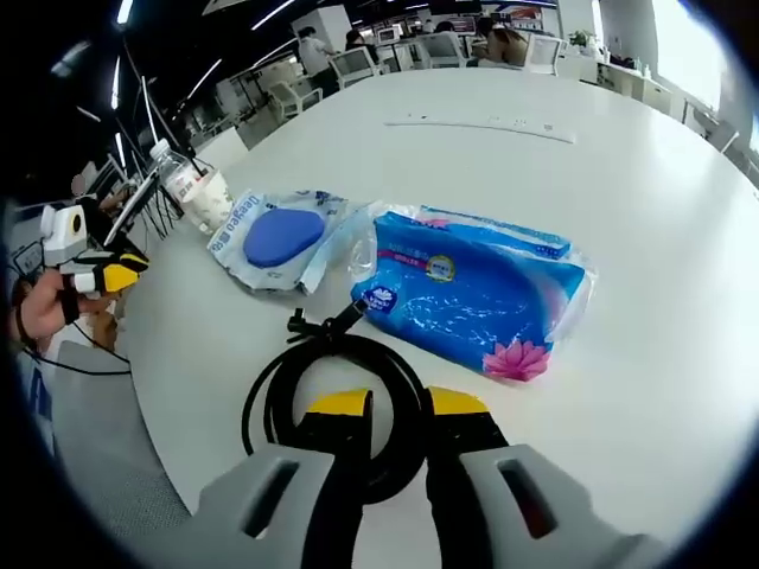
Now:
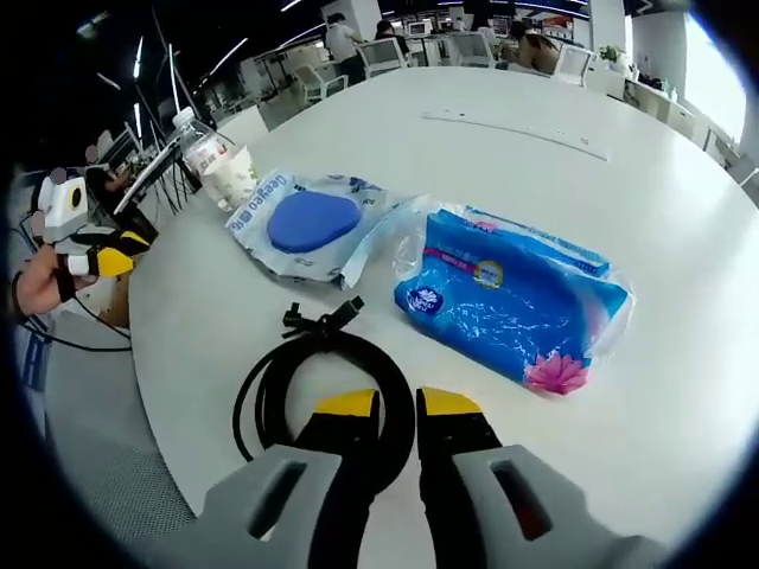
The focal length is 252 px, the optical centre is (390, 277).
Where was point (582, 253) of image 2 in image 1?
[542, 236]
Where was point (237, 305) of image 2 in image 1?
[220, 320]
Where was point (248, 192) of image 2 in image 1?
[225, 215]
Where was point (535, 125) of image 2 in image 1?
[498, 118]
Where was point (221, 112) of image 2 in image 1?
[201, 135]
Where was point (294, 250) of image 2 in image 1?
[267, 265]
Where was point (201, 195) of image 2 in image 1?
[184, 220]
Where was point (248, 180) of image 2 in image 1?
[224, 203]
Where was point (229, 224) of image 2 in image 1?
[210, 246]
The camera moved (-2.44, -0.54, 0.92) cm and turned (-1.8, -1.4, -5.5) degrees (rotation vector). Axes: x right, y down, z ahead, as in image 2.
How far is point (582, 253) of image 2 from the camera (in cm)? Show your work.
Same point in image 1: (542, 236)
Lens distortion: too large to triangulate
Depth ≈ 14.5 cm
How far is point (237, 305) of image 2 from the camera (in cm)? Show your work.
Same point in image 1: (220, 320)
Lens distortion: too large to triangulate
Depth ≈ 19.8 cm
